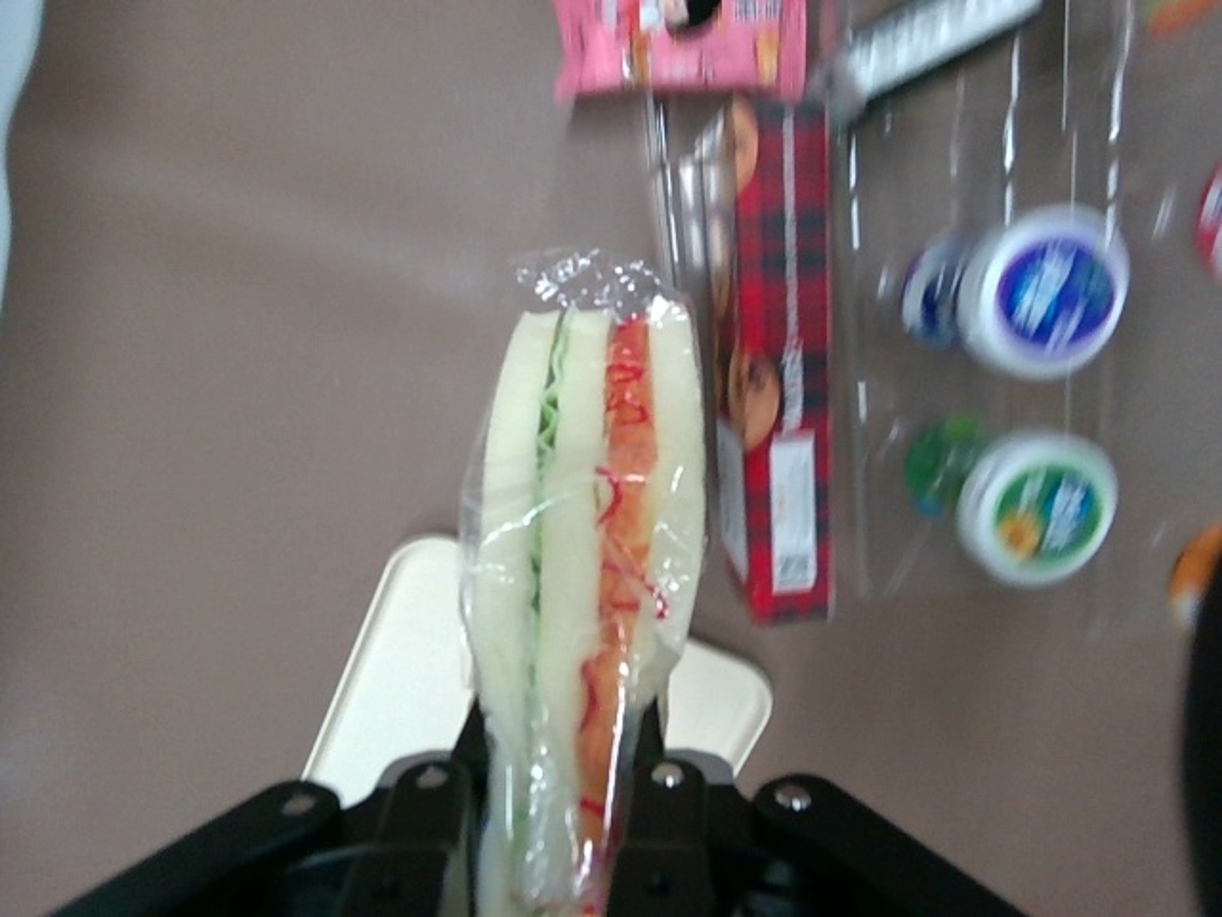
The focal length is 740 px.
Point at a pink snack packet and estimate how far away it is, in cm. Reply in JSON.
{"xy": [621, 42], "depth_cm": 34.0}
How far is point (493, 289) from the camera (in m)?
0.431
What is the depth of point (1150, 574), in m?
0.469
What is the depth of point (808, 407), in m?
0.334
